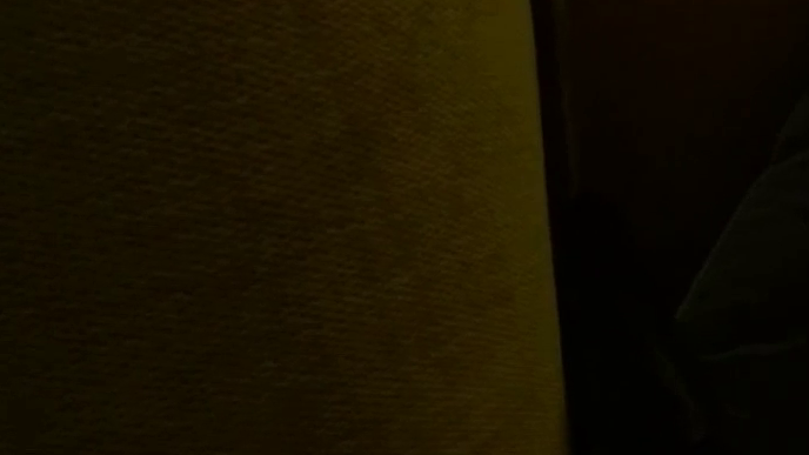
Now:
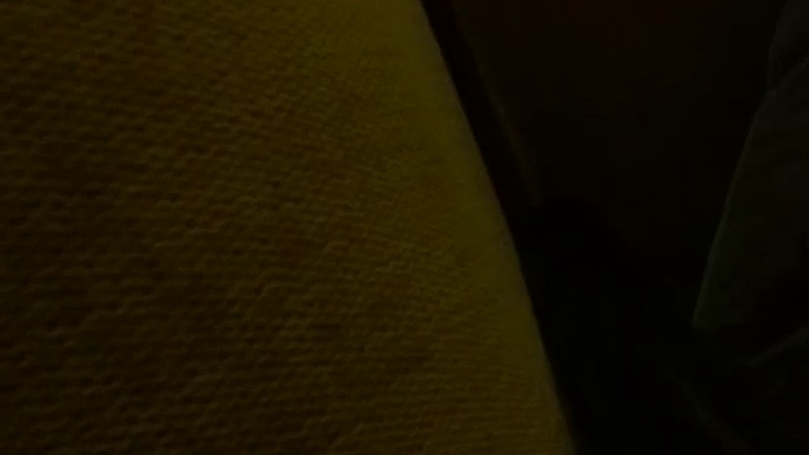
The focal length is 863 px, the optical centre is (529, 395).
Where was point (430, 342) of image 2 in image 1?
[514, 288]
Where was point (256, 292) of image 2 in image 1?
[434, 231]
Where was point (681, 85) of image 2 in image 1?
[708, 138]
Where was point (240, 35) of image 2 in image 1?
[458, 57]
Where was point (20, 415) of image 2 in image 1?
[301, 275]
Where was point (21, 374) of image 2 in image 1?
[307, 250]
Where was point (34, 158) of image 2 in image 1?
[343, 119]
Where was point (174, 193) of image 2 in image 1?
[407, 157]
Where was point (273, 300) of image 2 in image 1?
[442, 239]
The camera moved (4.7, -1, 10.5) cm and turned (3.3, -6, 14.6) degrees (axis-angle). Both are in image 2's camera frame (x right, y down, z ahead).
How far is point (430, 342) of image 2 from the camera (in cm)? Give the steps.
In image 1: (514, 288)
Lens distortion: small
Corrected for the turn = (514, 288) rotated by (-3.3, 6, -14.6) degrees = (583, 333)
Shift in x = 583 - 430 = 153 px
Pixels from centre = 583 - 529 = 54 px
Depth = (focal length * move right - pixels from centre * move ahead) / shift = (863 * 4.7 - 54 * 10.5) / 153 = (4056.1 - 567) / 153 = 3489.1 / 153 = 22.8 cm
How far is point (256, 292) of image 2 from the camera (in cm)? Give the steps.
In image 1: (434, 231)
Lens distortion: small
Corrected for the turn = (434, 231) rotated by (-3.3, 6, -14.6) degrees = (493, 300)
Shift in x = 493 - 256 = 237 px
Pixels from centre = 493 - 529 = -36 px
Depth = (focal length * move right - pixels from centre * move ahead) / shift = (863 * 4.7 - (-36) * 10.5) / 237 = (4056.1 - (-378)) / 237 = 4434.1 / 237 = 18.7 cm
